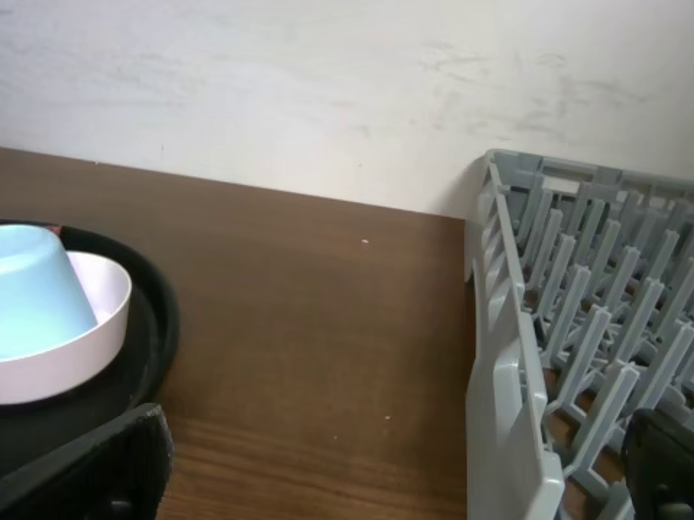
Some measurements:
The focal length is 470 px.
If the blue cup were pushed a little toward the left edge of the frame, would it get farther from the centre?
yes

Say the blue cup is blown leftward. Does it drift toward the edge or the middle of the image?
the edge

